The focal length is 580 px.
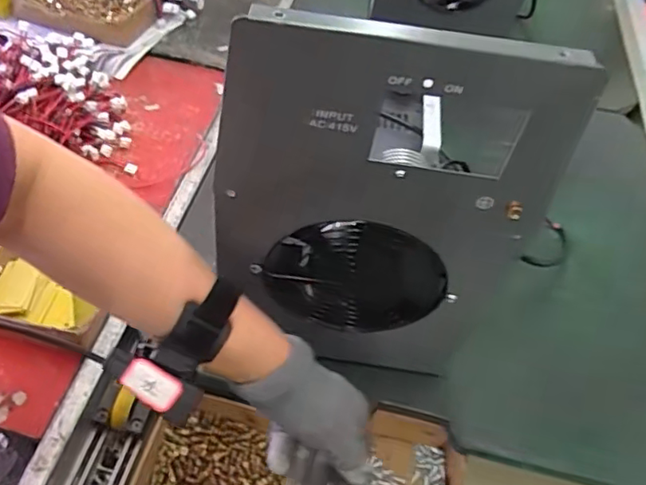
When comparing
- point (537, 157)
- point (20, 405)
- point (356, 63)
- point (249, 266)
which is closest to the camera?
point (356, 63)

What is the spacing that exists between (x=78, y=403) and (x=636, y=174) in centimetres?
82.4

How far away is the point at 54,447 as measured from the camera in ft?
1.670

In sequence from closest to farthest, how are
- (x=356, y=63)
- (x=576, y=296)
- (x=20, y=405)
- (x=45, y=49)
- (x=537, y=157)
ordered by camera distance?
(x=356, y=63)
(x=537, y=157)
(x=20, y=405)
(x=576, y=296)
(x=45, y=49)

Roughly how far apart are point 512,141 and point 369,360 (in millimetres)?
304

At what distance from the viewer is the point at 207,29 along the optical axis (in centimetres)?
105.8

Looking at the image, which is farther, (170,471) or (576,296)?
(576,296)

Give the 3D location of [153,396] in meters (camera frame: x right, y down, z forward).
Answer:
(-0.115, 0.104, 0.384)

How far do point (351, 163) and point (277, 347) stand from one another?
0.134m

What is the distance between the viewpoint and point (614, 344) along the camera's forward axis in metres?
0.667

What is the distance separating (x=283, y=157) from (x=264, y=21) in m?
0.099

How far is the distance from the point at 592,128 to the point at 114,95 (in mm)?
744

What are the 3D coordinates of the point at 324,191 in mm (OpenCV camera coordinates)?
(1, -36, 406)

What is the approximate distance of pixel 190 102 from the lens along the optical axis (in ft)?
2.884

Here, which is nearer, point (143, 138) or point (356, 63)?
point (356, 63)

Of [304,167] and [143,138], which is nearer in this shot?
[304,167]

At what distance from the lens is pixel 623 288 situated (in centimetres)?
70.6

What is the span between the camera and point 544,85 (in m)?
0.326

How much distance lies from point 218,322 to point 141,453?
271 millimetres

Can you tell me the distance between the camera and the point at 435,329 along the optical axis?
1.826 feet

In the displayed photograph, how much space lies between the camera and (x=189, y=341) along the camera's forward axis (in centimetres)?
38.2

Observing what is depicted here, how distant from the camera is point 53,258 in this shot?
1.106ft

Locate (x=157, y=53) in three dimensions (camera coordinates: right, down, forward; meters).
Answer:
(-0.279, -0.318, 0.956)
